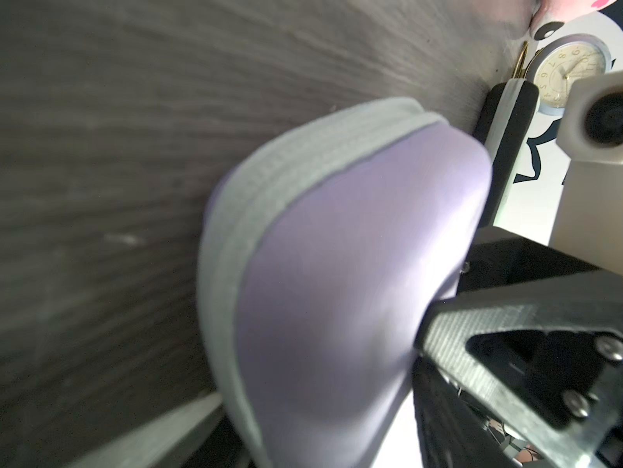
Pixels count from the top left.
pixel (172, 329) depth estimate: 0.060 m
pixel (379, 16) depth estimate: 0.070 m
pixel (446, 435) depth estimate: 0.062 m
